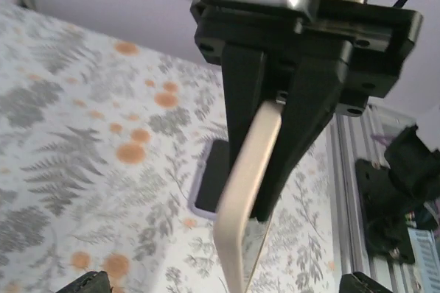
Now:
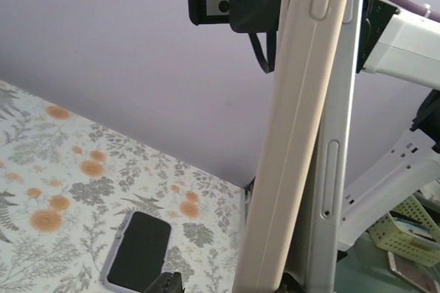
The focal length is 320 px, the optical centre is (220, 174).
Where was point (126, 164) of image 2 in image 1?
[199, 92]
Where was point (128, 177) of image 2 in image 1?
[203, 105]
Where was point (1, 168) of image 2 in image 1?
[83, 108]
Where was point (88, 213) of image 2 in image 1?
[169, 144]
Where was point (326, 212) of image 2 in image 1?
moved
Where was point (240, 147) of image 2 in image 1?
hidden
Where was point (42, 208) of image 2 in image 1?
[125, 142]
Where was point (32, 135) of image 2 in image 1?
[106, 73]
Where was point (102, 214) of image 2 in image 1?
[182, 144]
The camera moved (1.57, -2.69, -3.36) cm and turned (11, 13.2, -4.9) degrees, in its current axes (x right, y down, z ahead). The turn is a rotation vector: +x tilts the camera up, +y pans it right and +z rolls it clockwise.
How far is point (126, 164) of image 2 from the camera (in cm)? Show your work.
Same point in image 1: (199, 92)
Lens distortion: small
With the camera's turn undone = (199, 92) rotated by (-11, -13.2, 4.9) degrees = (129, 149)
Shift in y = 149 − 164 = -15 px
Pixels from centre = 149 − 174 = -25 px
Depth = (focal length × move down − pixels from centre × move ahead) / shift = (320 × (-2.69) − (-25) × (-3.36)) / (-15) = (-860.8 − 84) / (-15) = -944.8 / (-15) = 63.0 cm
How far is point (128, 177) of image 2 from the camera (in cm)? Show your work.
Same point in image 1: (203, 105)
Lens distortion: small
With the camera's turn undone = (203, 105) rotated by (-11, -13.2, 4.9) degrees = (131, 162)
Shift in y = 162 − 177 = -15 px
Pixels from centre = 162 − 174 = -12 px
Depth = (focal length × move down − pixels from centre × move ahead) / shift = (320 × (-2.69) − (-12) × (-3.36)) / (-15) = (-860.8 − 40.32) / (-15) = -901.12 / (-15) = 60.1 cm
